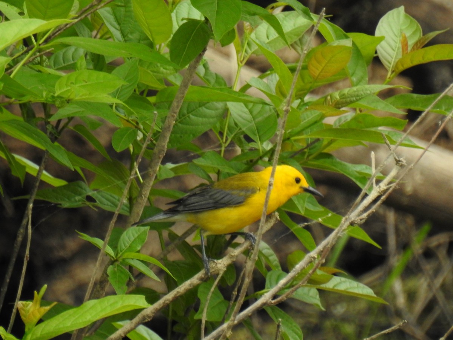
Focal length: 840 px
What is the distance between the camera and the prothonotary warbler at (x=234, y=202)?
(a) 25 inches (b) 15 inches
(a)
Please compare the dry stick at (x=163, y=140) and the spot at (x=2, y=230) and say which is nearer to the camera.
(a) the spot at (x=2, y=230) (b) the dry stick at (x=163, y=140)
(b)
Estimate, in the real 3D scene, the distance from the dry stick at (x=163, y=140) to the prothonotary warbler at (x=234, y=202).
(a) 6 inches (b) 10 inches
(a)
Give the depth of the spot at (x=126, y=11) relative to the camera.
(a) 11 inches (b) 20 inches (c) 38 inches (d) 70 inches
(b)
